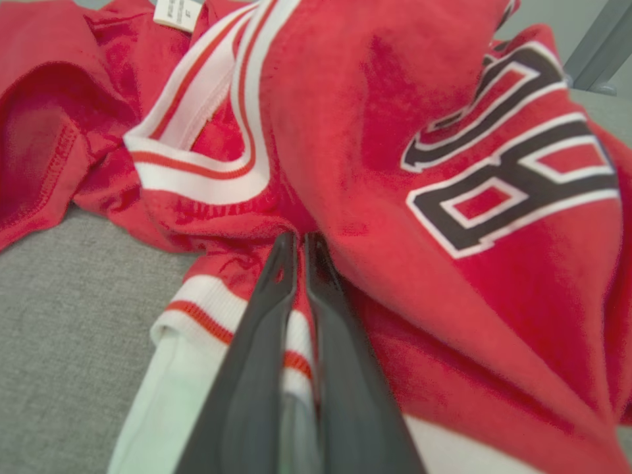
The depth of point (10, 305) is 12.6 cm.
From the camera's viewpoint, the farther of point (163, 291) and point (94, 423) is point (163, 291).
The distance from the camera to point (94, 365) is 11.4 cm.
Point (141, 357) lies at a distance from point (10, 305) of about 7.0 cm.
